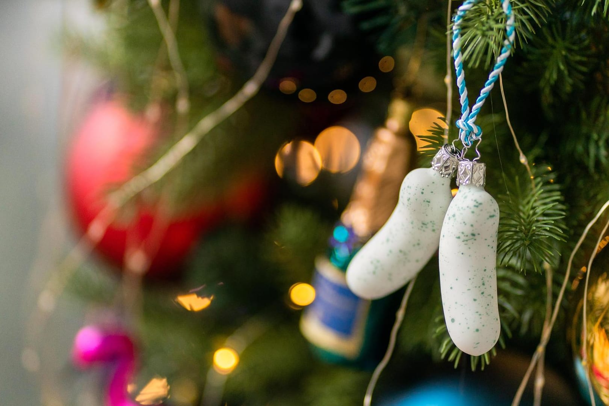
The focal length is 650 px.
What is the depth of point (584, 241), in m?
0.34
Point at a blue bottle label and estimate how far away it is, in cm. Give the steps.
Pixel: (334, 313)
Endpoints: (322, 257), (344, 356)
Size in pixels = sqrt((344 - 322)^2 + (356 - 257)^2) = 101 px
True size: about 6.8 cm
Distance from the camera = focal length * true size / size in pixels = 650 * 6.8 / 101 = 43.8 cm
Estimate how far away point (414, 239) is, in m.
0.31
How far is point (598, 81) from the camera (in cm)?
34.2
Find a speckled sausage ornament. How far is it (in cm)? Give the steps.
Pixel: (470, 263)
Endpoints: (470, 162), (472, 354)
Size in pixels = sqrt((472 - 470)^2 + (354 - 162)^2) = 192 px
True size: about 8.6 cm
Distance from the camera = focal length * true size / size in pixels = 650 * 8.6 / 192 = 29.1 cm
